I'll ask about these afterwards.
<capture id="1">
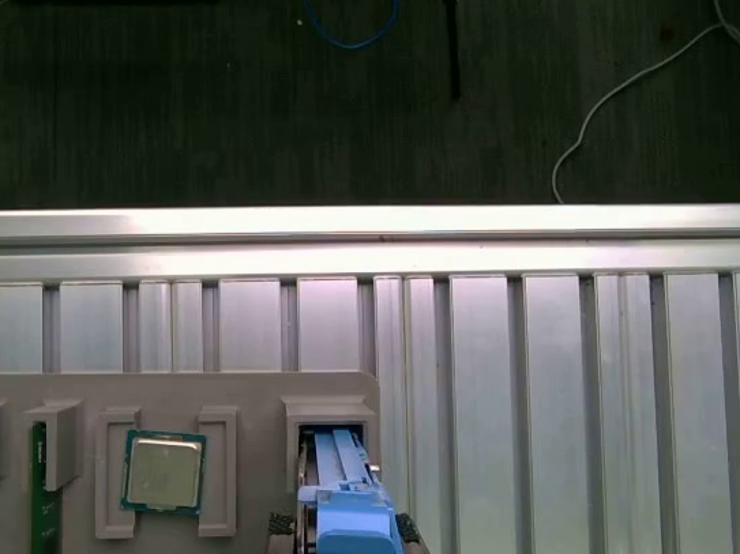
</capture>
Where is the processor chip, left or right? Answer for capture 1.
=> Left
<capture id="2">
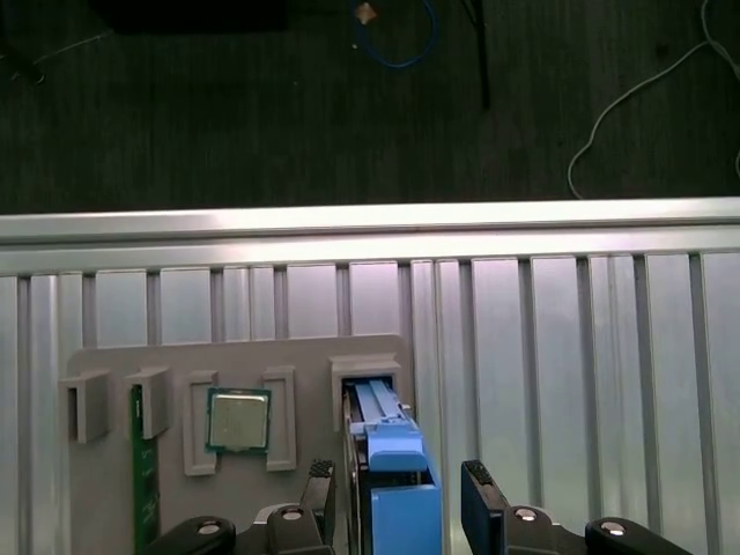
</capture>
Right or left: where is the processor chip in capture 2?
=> Left
